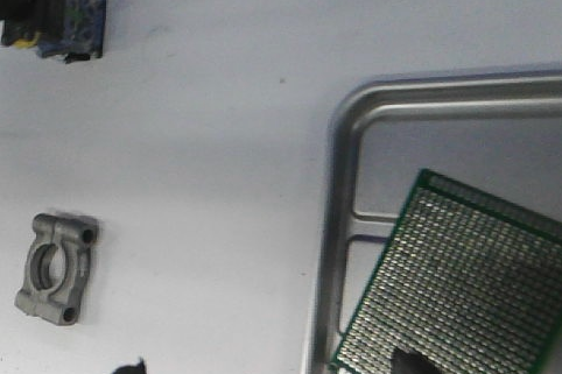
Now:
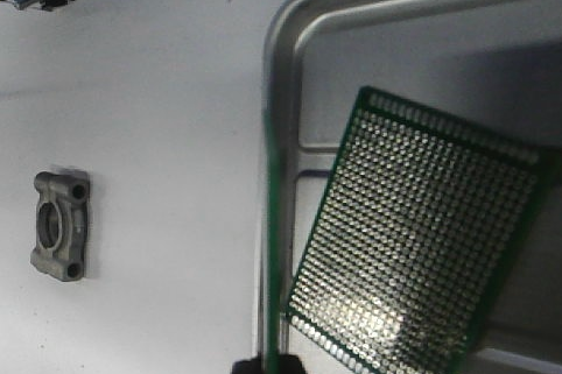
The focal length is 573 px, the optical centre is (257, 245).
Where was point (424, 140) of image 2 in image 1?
[483, 219]
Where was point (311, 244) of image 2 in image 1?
[364, 301]
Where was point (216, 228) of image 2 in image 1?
[251, 283]
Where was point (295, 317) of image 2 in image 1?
[342, 369]
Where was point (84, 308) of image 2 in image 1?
[74, 357]
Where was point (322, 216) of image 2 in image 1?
[377, 276]
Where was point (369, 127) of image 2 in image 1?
[428, 203]
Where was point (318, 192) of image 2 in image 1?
[373, 255]
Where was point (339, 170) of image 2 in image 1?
[397, 237]
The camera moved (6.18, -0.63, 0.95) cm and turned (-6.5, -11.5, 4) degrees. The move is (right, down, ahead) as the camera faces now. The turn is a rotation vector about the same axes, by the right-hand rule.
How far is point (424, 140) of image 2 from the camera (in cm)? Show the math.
In image 1: (483, 219)
Lens distortion: small
Without the rotation = (483, 219) rotated by (6.5, 11.5, -4) degrees = (629, 124)
Disparity in x = 629 - 424 = 205 px
Pixels from centre = 629 - 257 = 372 px
Depth = (focal length * move right - pixels from centre * move ahead) / disparity = (573 * 6.18 - 372 * 0.95) / 205 = (3541.14 - 353.4) / 205 = 3187.74 / 205 = 15.5 cm
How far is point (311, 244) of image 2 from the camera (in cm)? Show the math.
In image 1: (364, 301)
Lens distortion: small
Without the rotation = (364, 301) rotated by (6.5, 11.5, -4) degrees = (490, 225)
Disparity in x = 490 - 311 = 179 px
Pixels from centre = 490 - 257 = 233 px
Depth = (focal length * move right - pixels from centre * move ahead) / disparity = (573 * 6.18 - 233 * 0.95) / 179 = (3541.14 - 221.35) / 179 = 3319.79 / 179 = 18.5 cm
